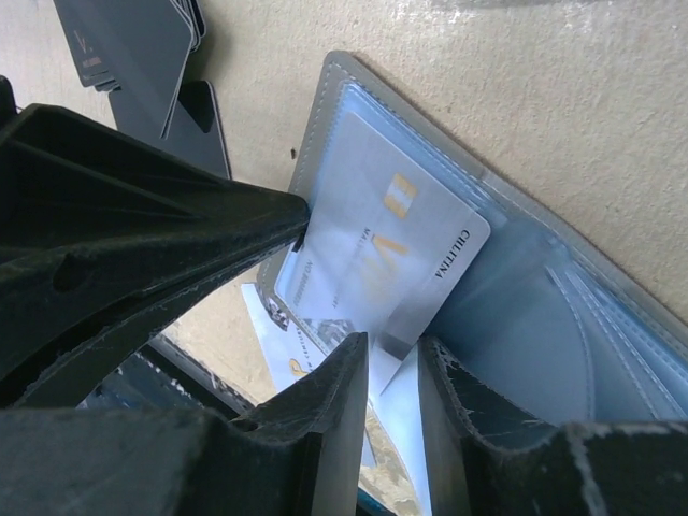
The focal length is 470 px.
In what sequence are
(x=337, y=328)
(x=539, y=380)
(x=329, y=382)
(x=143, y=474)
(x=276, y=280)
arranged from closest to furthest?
(x=143, y=474), (x=329, y=382), (x=539, y=380), (x=337, y=328), (x=276, y=280)

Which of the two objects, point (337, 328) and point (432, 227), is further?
point (337, 328)

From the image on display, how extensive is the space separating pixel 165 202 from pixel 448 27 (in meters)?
0.088

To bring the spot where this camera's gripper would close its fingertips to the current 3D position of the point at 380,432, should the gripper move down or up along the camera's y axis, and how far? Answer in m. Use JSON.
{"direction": "down", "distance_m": 0.042}

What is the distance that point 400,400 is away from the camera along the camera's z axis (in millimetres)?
166

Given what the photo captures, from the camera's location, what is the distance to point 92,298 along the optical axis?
0.108m

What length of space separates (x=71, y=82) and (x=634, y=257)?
282 millimetres

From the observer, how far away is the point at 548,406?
12.8cm

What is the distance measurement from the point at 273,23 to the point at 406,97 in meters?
0.055

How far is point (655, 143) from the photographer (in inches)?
3.56

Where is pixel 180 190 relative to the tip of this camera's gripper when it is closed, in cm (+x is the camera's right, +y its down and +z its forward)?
(-6.5, -4.9, 0.3)

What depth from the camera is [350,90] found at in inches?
5.43

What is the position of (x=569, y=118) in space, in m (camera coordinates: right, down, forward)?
(0.051, -0.032, 0.101)

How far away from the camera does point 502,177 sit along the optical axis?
0.116m

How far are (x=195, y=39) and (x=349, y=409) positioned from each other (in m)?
0.145

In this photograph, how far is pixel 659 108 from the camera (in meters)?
0.088

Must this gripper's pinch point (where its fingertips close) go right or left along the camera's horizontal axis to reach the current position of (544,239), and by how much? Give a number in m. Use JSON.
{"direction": "right", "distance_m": 0.035}

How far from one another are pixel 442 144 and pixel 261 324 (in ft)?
0.424

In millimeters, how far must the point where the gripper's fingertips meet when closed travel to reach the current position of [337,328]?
31

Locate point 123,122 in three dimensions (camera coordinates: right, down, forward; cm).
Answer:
(-10.5, -6.5, 23.6)

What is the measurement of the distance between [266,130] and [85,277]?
88 millimetres

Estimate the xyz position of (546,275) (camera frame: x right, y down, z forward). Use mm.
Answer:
(53, 5, 116)

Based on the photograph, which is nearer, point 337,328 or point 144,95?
point 337,328

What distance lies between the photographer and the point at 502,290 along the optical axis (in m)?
0.126

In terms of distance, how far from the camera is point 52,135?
141mm

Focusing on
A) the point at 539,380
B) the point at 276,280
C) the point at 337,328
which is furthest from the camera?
the point at 276,280

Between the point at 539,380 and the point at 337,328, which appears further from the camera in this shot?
the point at 337,328
